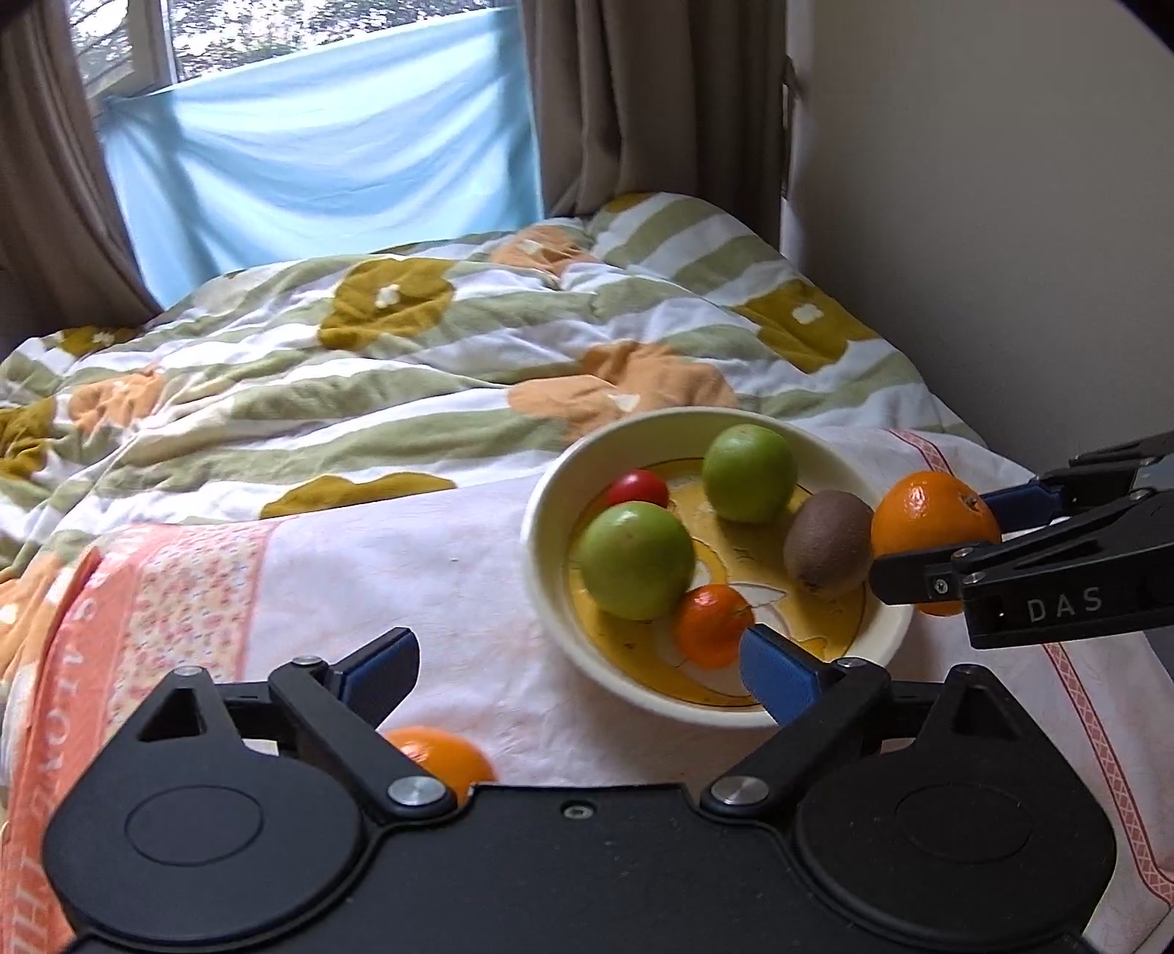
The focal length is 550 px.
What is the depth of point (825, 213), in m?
1.028
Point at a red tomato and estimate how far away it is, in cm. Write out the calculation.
Pixel: (637, 485)
Opposite edges: (608, 488), (668, 488)
Size in the image = 668 - 608 = 60 px
Actual size ≈ 3.2 cm
Distance = focal length × actual size / size in the image = 550 × 3.2 / 60 = 29.3 cm
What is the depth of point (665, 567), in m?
0.233
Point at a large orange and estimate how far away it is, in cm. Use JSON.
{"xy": [927, 508], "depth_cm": 16.8}
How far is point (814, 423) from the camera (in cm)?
61.2
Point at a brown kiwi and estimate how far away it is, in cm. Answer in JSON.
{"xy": [829, 538], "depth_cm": 24.4}
